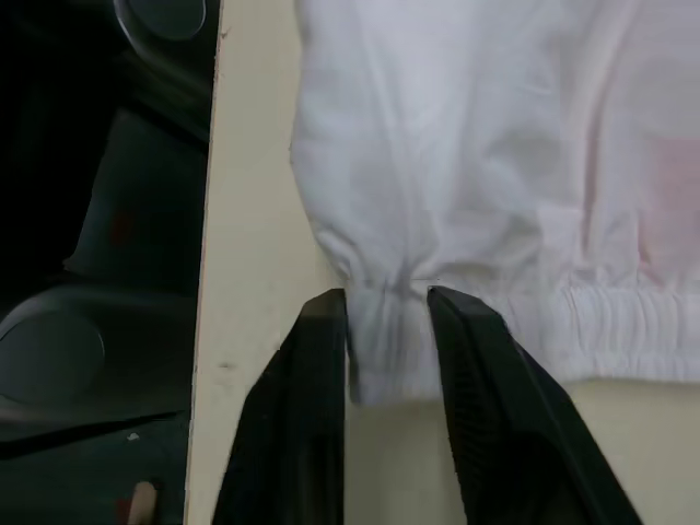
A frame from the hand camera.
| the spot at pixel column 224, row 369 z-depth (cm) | 13 |
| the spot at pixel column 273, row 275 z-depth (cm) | 14 |
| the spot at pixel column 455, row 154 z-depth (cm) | 11 |
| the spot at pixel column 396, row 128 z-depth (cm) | 10 |
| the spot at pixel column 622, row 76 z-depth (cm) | 12 |
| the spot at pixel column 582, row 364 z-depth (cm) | 11 |
